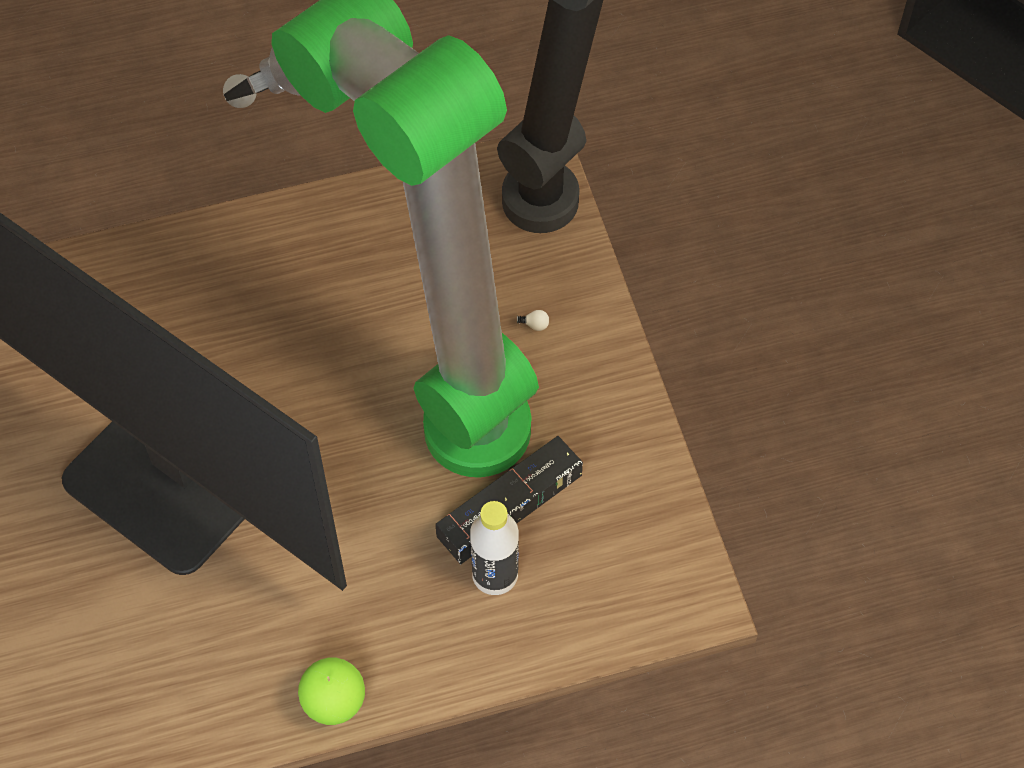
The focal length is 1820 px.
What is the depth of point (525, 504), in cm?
219.4
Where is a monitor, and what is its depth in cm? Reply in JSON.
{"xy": [166, 417], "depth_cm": 201.8}
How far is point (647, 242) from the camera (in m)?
3.30
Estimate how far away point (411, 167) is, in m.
1.76
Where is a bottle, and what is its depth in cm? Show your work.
Position in the image: (494, 550)
Edge pixels: (471, 548), (517, 548)
Size in pixels = 517 - 471 = 46 px
True size: about 5.3 cm
Depth = focal length * true size / size in pixels = 1820 * 5.3 / 46 = 209.7 cm
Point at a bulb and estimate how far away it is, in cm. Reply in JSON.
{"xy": [535, 320], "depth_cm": 233.6}
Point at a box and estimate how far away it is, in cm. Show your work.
Position in the image: (514, 493)
Edge pixels: (495, 480), (523, 518)
Size in pixels = sqrt((523 - 495)^2 + (518 - 480)^2) = 47 px
True size: about 5.7 cm
Depth = focal length * true size / size in pixels = 1820 * 5.7 / 47 = 220.7 cm
